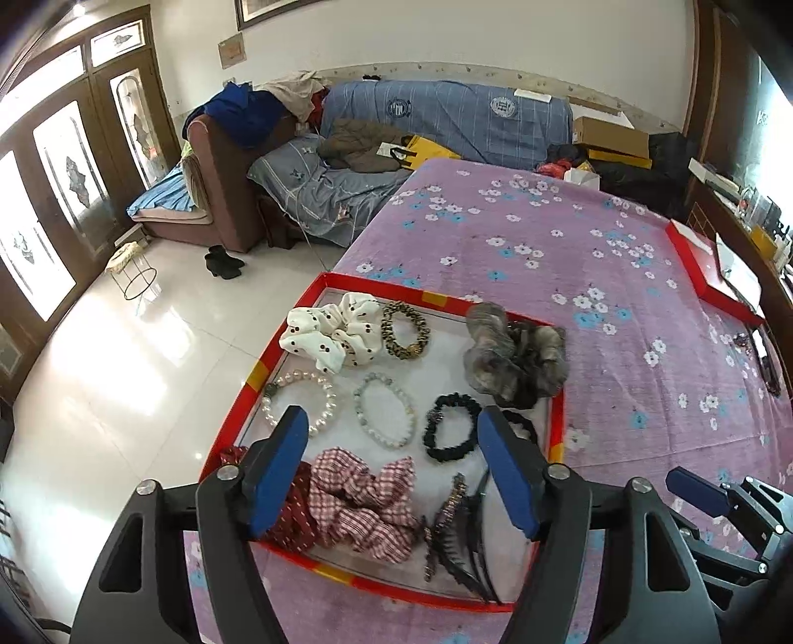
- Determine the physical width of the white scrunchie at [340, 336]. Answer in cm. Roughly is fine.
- Around 9cm
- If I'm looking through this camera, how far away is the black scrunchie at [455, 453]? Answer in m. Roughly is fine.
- Around 0.23m
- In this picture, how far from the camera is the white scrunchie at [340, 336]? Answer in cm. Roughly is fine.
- Around 27cm
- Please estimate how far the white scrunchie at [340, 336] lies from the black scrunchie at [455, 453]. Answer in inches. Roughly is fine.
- Around 6in
